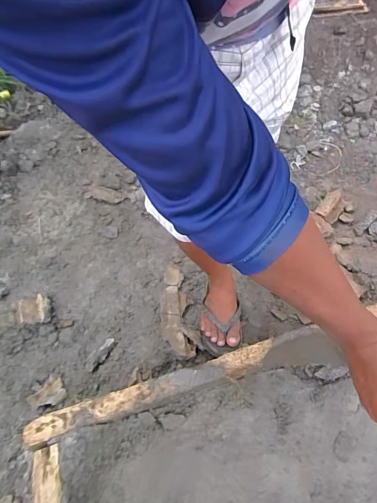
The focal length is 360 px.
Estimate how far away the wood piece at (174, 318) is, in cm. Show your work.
Opposite edges: (168, 265), (184, 359)
Real size ≈ 26.3 cm
Apparent size = sqrt((184 - 168)^2 + (359 - 265)^2) = 95 px
Distance = focal length * real size / apparent size = 360 * 26.3 / 95 = 99.7 cm
